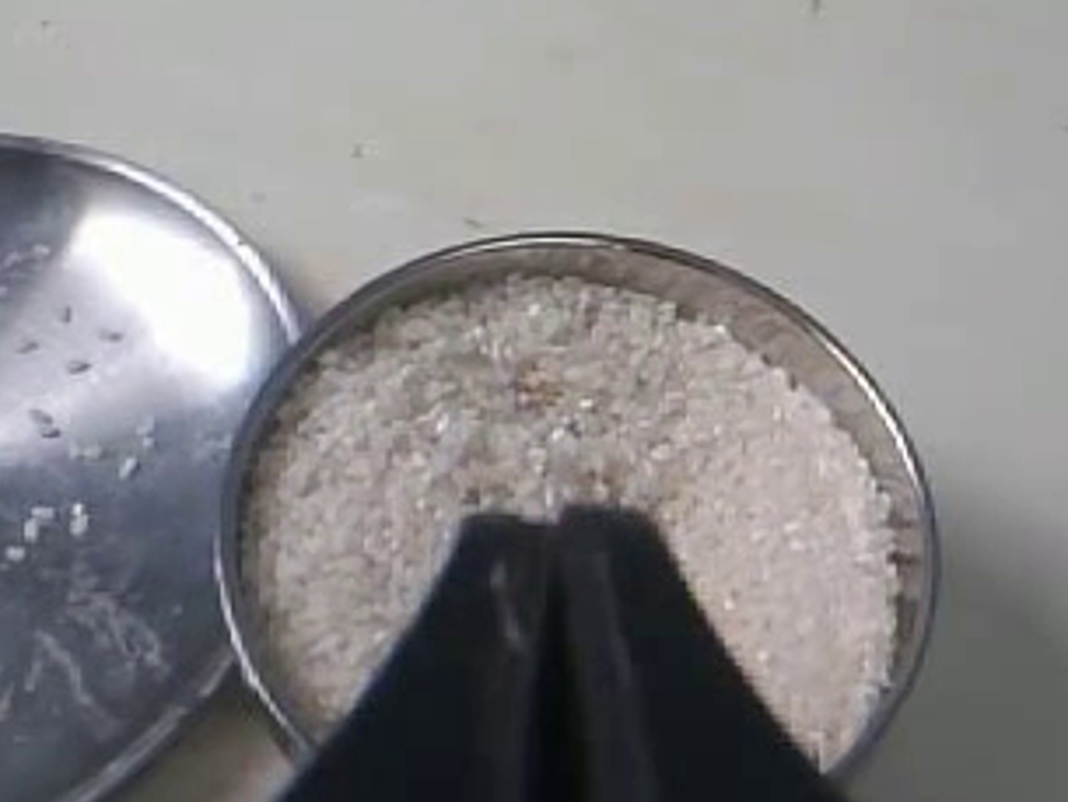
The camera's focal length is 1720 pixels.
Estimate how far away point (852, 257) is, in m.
0.47
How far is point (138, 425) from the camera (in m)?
0.41
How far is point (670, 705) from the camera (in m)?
0.09
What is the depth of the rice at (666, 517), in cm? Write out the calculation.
Real size ≈ 12.6 cm
Opposite edges: (252, 489), (891, 533)
Apparent size = √((891 - 252)² + (533 - 489)²) = 641 px
Depth = focal length · real size / apparent size = 1720 · 12.6 / 641 = 33.8 cm
